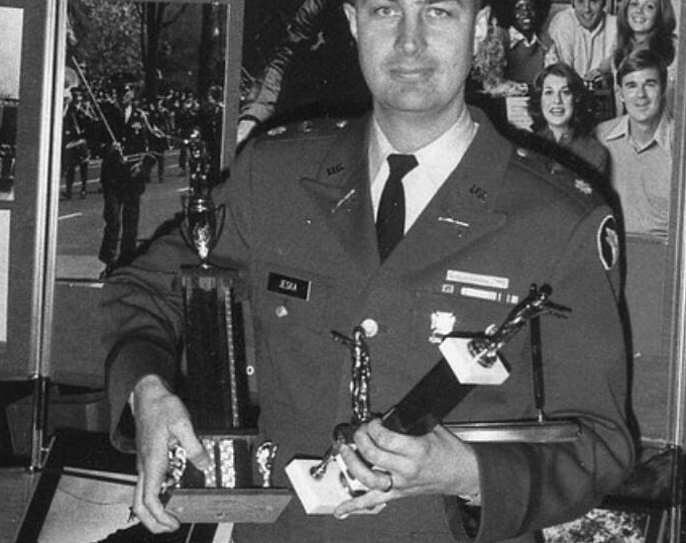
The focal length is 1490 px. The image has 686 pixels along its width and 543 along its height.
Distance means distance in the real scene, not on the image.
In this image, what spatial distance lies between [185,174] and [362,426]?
66.4 inches

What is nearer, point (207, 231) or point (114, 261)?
point (207, 231)

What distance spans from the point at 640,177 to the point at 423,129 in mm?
965

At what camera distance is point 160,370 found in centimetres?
234

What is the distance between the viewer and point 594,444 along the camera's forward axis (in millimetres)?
2238

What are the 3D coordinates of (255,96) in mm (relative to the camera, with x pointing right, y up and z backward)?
(-204, 409, -3489)

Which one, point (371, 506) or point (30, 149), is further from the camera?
point (30, 149)

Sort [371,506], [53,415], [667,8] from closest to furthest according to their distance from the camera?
[371,506], [667,8], [53,415]

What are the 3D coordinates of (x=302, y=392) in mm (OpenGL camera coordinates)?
(-67, -197, -2456)

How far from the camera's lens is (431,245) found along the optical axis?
94.0 inches

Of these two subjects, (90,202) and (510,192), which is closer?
(510,192)

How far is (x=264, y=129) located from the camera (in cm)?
349

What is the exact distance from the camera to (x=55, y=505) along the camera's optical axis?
348 cm

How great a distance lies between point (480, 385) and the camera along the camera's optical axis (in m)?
2.23

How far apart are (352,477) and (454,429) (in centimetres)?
26

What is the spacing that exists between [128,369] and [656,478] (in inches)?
69.1

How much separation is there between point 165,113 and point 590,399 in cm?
158

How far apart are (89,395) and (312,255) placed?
146cm

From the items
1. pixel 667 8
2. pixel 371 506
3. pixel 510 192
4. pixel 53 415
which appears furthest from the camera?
pixel 53 415

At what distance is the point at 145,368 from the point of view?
2.33 metres

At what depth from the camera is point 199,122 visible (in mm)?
3518

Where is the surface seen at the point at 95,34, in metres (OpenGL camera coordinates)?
(-0.59, 0.56, -3.57)

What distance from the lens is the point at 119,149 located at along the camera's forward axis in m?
3.58
